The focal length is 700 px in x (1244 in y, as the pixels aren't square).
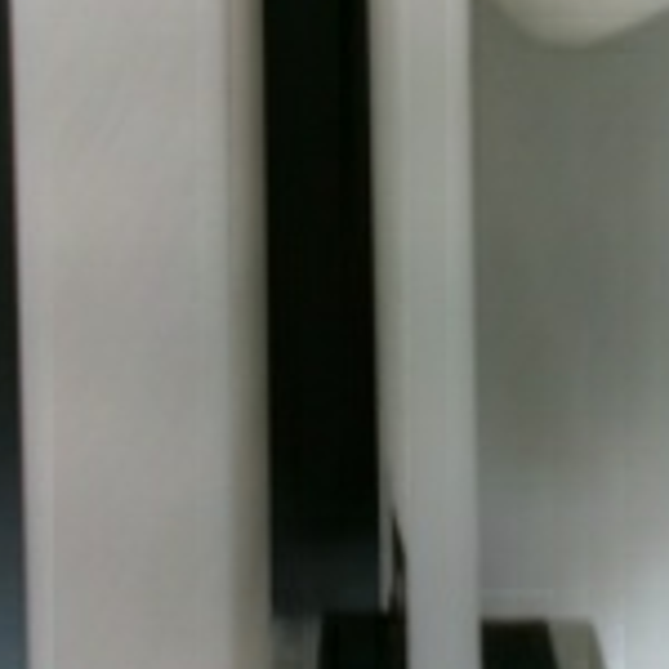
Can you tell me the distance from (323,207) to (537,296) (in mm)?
25

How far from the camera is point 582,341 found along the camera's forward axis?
0.256 feet

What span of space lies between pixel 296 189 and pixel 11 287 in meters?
0.031

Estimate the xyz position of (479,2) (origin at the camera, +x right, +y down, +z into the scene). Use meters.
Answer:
(0.016, -0.021, 0.076)

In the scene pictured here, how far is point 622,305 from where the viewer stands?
81 millimetres

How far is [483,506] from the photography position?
0.261 ft

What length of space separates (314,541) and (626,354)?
40 mm

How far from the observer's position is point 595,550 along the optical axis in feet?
0.264

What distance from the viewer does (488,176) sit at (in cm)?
7.7

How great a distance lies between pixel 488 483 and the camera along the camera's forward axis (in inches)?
3.12

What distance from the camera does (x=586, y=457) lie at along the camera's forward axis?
0.079 m

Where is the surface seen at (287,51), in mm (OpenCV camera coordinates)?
(-5, -17, 77)

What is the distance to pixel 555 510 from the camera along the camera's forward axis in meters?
0.079

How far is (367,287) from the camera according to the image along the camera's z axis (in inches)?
3.07

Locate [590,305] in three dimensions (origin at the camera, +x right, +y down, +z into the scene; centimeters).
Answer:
(2.9, -0.2, 7.8)

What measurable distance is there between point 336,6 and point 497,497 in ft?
0.117
